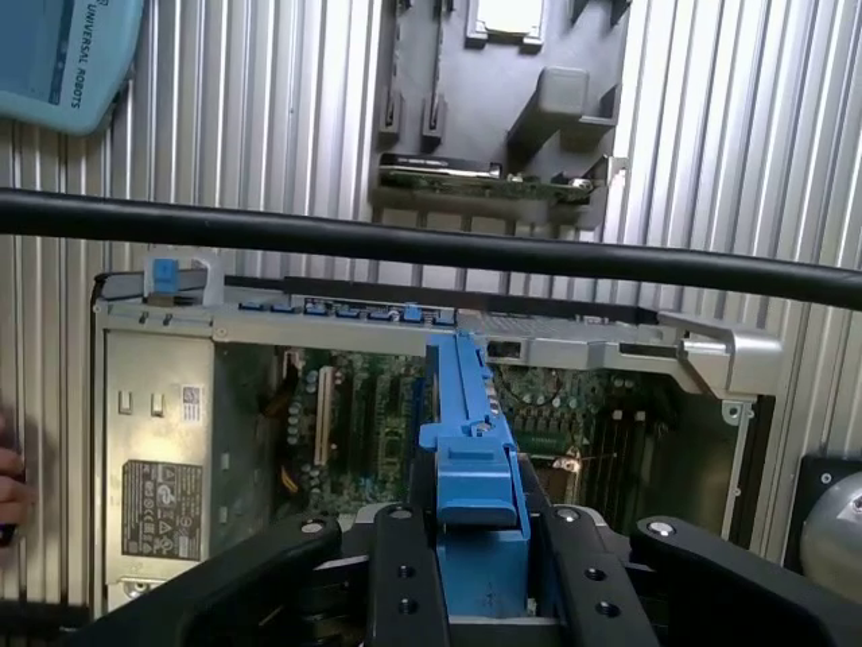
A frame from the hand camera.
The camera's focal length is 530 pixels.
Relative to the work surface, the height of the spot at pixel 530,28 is 1.8 cm.
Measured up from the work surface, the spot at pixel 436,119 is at 2.5 cm.
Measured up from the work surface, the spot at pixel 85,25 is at 3.8 cm.
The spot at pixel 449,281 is 0.0 cm above the work surface.
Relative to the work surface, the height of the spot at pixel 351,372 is 2.1 cm.
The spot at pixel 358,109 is 0.0 cm above the work surface.
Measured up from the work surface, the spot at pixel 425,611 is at 41.2 cm.
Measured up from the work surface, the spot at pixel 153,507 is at 16.8 cm.
